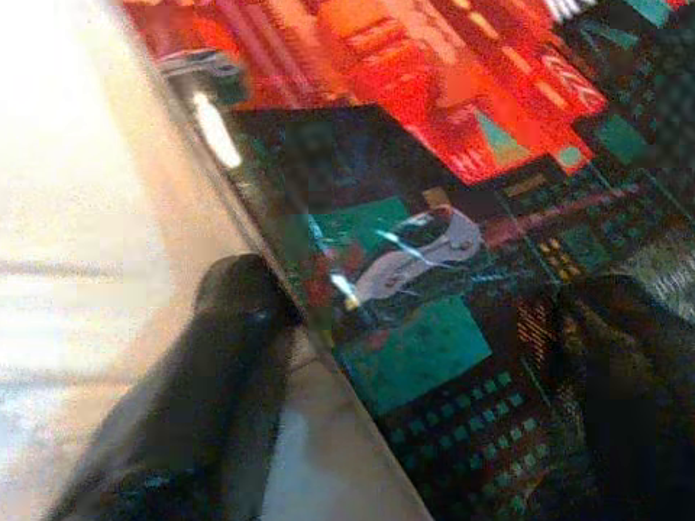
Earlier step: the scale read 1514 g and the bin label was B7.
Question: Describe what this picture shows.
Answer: Two dark gripper fingers reach over a colourful printed surface with a curved grey object on it, next to a bright, pale area on the left.

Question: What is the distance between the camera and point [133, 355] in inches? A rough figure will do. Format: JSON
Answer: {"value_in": 4}

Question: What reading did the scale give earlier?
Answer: 1514 g

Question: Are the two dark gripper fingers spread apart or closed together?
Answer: The two dark fingers are spread apart.

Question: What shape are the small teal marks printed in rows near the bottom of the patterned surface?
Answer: Small squares

